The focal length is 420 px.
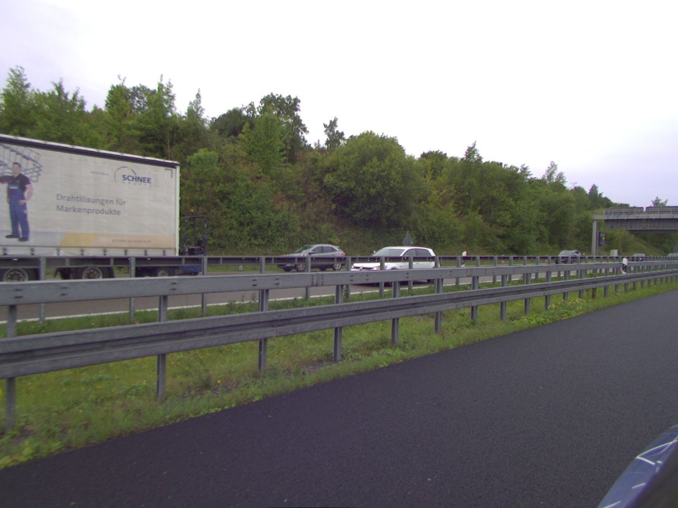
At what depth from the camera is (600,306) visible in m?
12.2

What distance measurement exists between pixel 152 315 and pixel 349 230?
32873 millimetres

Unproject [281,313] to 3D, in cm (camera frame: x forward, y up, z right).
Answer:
(885, -120, -123)

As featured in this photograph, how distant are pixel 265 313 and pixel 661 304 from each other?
1146cm

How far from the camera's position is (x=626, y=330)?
8408mm

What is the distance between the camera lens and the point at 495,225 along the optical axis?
175ft

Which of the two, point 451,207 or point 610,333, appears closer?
point 610,333

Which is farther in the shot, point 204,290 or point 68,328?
point 68,328

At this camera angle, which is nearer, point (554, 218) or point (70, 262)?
point (70, 262)

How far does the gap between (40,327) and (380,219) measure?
39.9 metres

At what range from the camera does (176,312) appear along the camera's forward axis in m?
7.71

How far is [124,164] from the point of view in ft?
40.1

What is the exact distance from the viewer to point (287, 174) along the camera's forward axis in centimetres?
3793

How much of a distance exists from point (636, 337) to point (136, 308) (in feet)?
29.8

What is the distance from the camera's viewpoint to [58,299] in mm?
3541

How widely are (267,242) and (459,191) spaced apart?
35406 millimetres

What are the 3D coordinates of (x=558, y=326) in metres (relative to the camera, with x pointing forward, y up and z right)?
(8.69, -1.38, 4.36)

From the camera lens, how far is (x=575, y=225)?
231 ft

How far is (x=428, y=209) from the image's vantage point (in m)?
45.1

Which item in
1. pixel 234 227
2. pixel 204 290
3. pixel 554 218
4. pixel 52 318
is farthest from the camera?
pixel 554 218

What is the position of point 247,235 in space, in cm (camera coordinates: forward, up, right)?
(3169, 140, -702)

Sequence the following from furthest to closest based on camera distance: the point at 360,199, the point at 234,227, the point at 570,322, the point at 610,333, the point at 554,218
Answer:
the point at 554,218, the point at 360,199, the point at 234,227, the point at 570,322, the point at 610,333

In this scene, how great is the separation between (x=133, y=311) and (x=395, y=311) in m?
4.45
